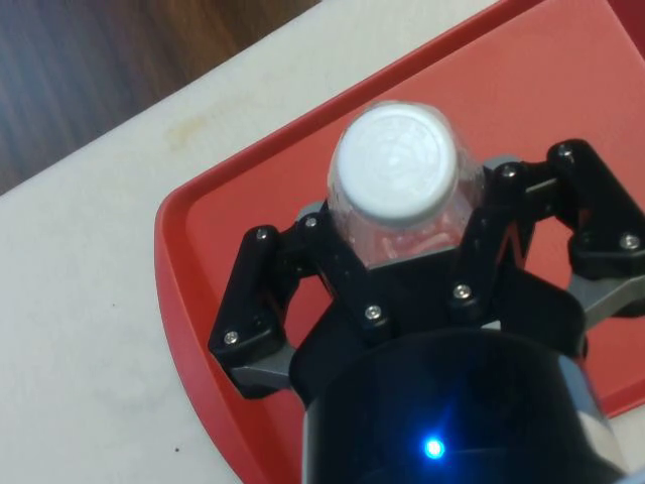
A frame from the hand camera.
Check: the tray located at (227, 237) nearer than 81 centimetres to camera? yep
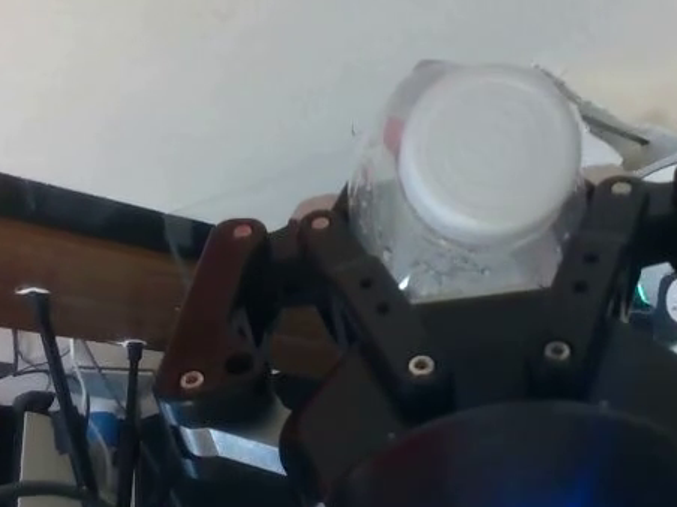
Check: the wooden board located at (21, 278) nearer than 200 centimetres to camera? yep
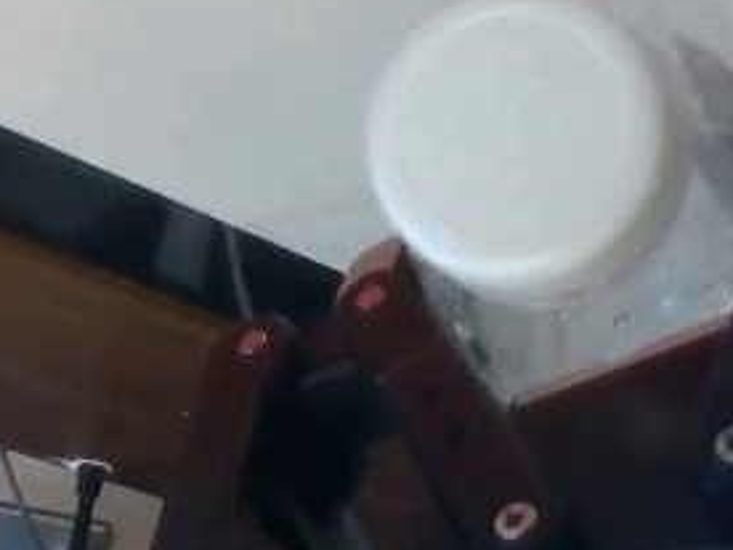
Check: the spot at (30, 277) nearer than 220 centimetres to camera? yep
